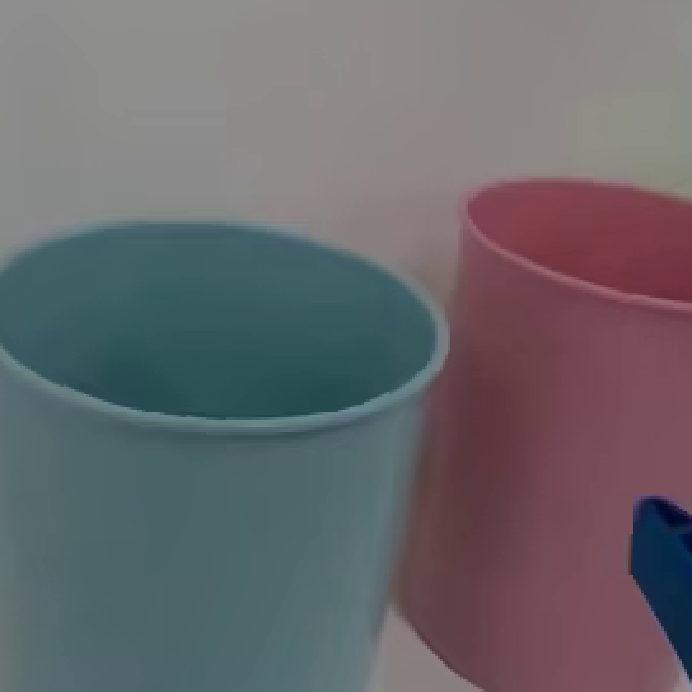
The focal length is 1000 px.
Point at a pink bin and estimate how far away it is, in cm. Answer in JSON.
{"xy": [583, 354], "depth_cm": 41.2}
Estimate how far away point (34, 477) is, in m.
0.31
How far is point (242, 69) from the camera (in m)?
0.48
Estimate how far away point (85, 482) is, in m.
0.30
